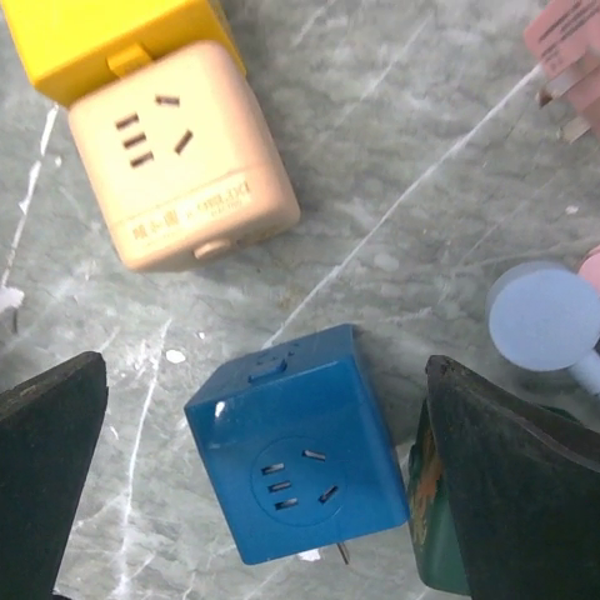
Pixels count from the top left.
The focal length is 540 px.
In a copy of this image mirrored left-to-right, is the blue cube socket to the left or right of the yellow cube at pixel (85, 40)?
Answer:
left
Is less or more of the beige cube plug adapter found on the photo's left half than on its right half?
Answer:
more
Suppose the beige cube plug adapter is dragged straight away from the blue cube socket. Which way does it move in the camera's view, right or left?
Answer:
left
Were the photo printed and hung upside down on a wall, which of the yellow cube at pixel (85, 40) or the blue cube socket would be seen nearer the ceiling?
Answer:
the blue cube socket
